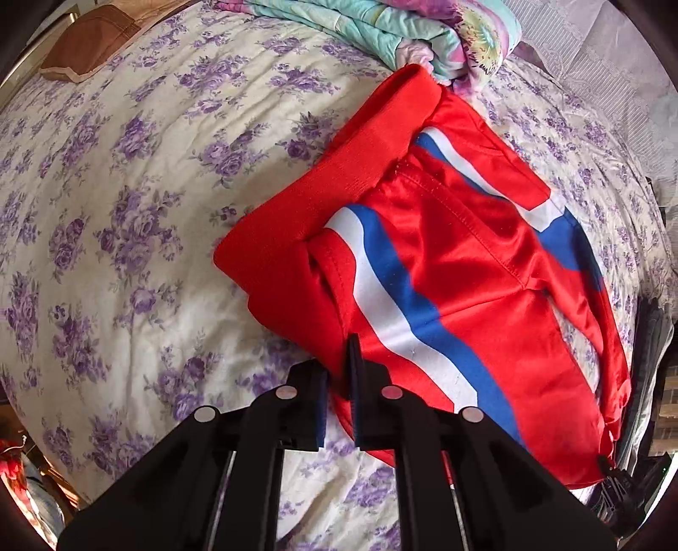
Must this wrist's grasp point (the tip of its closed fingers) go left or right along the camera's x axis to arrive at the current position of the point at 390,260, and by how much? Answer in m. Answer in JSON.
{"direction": "right", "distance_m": 0.029}

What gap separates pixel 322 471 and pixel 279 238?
0.477 feet

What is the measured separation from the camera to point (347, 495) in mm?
134

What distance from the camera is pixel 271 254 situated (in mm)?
126

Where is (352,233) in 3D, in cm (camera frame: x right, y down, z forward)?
(0.8, -2.2, 13.0)

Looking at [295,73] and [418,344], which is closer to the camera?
[418,344]

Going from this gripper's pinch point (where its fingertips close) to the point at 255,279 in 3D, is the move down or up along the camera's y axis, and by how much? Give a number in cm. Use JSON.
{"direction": "up", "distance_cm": 3.4}

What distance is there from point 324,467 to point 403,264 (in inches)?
5.37

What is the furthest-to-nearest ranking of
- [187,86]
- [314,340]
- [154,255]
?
[187,86] → [154,255] → [314,340]

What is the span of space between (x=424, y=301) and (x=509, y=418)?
0.137 meters

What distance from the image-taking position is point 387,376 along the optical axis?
8.9 centimetres

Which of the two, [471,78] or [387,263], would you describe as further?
[471,78]

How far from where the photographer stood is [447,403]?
0.144 metres

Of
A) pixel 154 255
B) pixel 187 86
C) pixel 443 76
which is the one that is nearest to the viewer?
pixel 154 255

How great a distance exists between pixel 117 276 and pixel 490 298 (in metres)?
0.253

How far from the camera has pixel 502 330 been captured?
0.162 meters

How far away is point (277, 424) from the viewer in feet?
0.211

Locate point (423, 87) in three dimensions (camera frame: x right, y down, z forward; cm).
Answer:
(7.1, -15.7, 16.3)

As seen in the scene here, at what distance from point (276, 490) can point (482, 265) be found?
0.553ft

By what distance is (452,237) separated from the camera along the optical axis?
154 millimetres

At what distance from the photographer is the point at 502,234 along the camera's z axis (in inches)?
6.32

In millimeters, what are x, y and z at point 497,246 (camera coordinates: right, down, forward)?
(113, -23, 158)

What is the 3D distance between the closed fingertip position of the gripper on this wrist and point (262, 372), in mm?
47

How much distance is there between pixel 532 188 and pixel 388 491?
0.314 m

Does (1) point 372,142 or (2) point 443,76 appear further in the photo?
(2) point 443,76

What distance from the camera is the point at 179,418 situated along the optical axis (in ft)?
0.392

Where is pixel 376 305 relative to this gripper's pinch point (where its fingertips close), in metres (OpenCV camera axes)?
(0.021, -0.020, 0.002)
